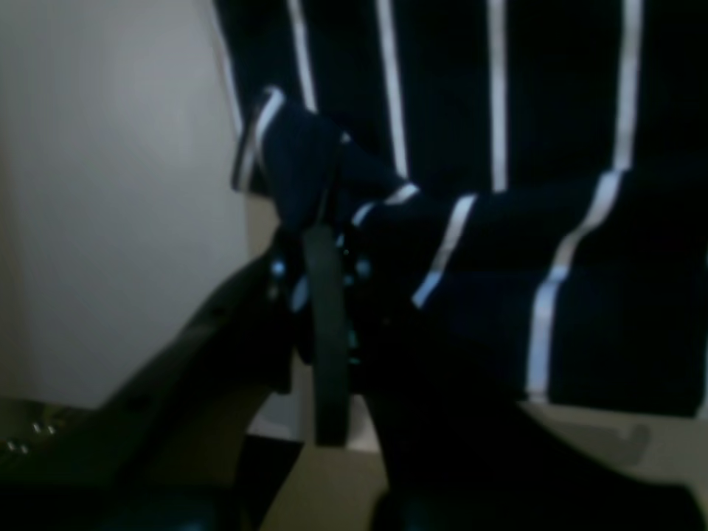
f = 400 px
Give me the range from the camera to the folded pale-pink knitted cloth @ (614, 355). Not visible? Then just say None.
None

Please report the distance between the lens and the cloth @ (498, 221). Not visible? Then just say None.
Approximately 11.7 cm.

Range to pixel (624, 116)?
Estimated at 10.4 cm.

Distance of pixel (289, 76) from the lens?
The depth is 12.2 cm.

